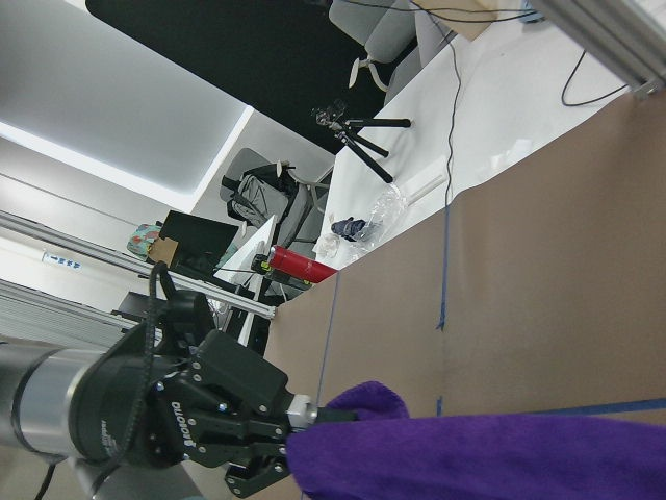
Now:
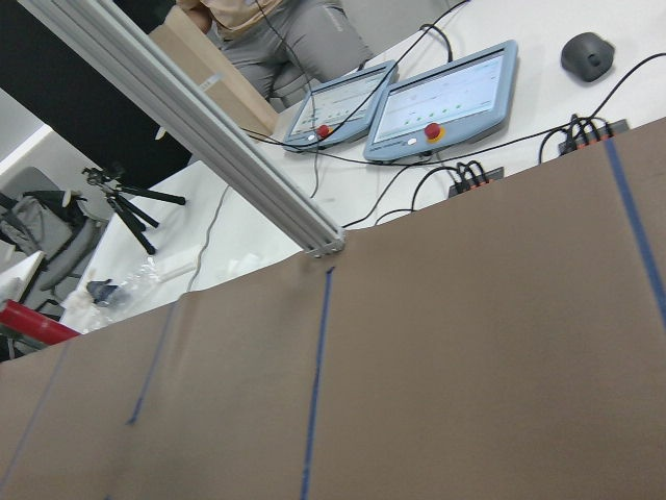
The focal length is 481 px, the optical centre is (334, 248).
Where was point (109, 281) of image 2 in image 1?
[352, 218]
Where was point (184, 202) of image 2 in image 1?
[409, 124]
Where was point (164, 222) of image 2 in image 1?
[393, 149]
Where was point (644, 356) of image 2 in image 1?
out of view
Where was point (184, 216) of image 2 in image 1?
[413, 137]
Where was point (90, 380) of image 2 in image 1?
[375, 300]
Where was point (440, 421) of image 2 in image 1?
out of view
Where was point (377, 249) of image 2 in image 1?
out of view
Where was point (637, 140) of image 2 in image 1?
out of view
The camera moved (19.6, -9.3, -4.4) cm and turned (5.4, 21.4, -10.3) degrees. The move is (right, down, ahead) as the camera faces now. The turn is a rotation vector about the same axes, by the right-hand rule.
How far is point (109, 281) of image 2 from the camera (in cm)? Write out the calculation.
In image 1: (352, 218)
Lens distortion: small
Corrected for the turn = (352, 218) rotated by (-5.4, -21.4, 10.3) degrees = (168, 250)
Parallax in x = 168 - 109 = 59 px
Pixels from centre = 168 - 334 = -166 px
Depth = (focal length * move right - pixels from centre * move ahead) / parallax = (481 * 19.6 - (-166) * (-4.4)) / 59 = (9427.6 - 730.4) / 59 = 8697.2 / 59 = 147.4 cm
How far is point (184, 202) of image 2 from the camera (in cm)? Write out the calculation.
In image 1: (409, 124)
Lens distortion: small
Corrected for the turn = (409, 124) rotated by (-5.4, -21.4, 10.3) degrees = (245, 170)
Parallax in x = 245 - 184 = 61 px
Pixels from centre = 245 - 334 = -89 px
Depth = (focal length * move right - pixels from centre * move ahead) / parallax = (481 * 19.6 - (-89) * (-4.4)) / 61 = (9427.6 - 391.6) / 61 = 9036 / 61 = 148.1 cm
